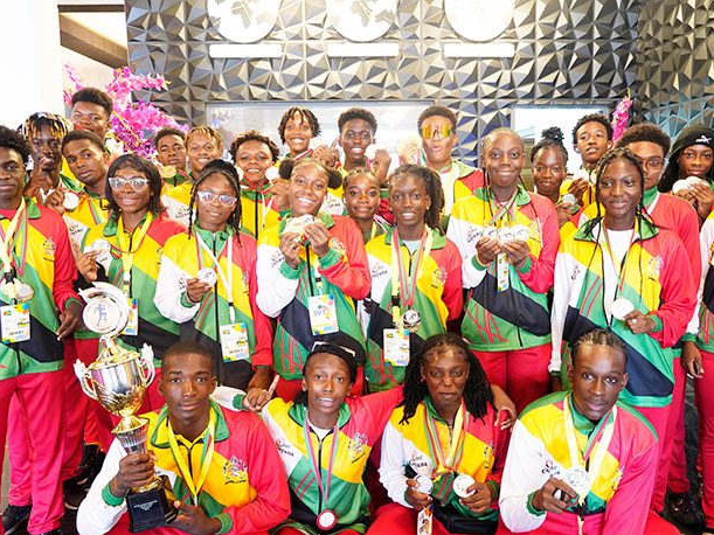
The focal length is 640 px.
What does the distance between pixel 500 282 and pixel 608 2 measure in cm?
596

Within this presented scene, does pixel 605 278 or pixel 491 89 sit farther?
pixel 491 89

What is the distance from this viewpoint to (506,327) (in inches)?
125

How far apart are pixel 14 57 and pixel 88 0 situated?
22.8ft

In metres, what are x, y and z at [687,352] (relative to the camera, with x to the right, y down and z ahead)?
(1.65, 0.42, 3.08)

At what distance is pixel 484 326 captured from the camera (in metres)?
3.21

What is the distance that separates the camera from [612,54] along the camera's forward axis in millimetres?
7618

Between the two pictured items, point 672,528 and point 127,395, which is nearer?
point 127,395

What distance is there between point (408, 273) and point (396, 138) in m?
5.02

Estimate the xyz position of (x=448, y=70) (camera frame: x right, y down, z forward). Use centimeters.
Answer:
(112, -240, 769)

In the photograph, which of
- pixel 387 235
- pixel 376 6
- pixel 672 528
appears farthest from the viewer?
pixel 376 6

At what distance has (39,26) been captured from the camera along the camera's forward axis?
5.27m

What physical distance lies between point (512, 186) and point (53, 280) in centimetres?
238

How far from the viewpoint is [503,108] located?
25.5 feet

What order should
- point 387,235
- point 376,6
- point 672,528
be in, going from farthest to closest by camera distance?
point 376,6 > point 387,235 > point 672,528

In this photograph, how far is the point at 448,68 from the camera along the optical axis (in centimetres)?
769

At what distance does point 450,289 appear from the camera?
330 cm

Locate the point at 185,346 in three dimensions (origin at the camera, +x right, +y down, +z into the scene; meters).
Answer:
(-0.69, 0.32, 2.58)

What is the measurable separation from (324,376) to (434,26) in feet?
19.9

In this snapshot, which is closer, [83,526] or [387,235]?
[83,526]

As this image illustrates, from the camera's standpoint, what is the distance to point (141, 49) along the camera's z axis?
7.69 meters

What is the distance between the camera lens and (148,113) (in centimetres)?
617
